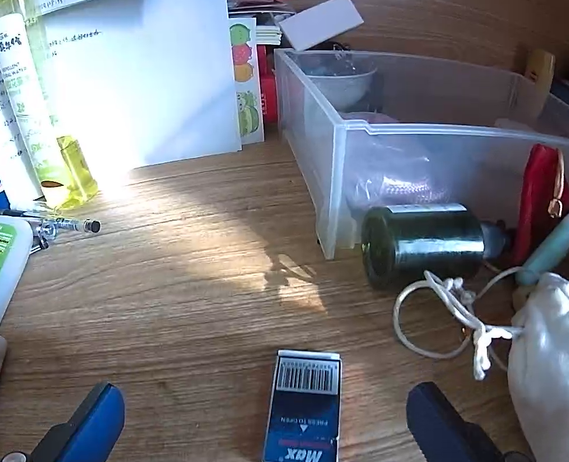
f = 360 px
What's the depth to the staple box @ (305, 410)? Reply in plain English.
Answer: The photo places the staple box @ (305, 410) at a depth of 0.122m.
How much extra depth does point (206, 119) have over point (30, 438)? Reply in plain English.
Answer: Along the optical axis, point (206, 119) is offset behind point (30, 438) by 0.159m.
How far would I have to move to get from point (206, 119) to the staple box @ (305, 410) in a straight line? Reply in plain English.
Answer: A straight line from point (206, 119) to the staple box @ (305, 410) would be 0.226m long.
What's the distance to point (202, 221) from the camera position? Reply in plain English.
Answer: Point (202, 221) has a depth from the camera of 0.222m.
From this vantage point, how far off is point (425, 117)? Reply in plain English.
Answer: The photo places point (425, 117) at a depth of 0.323m.
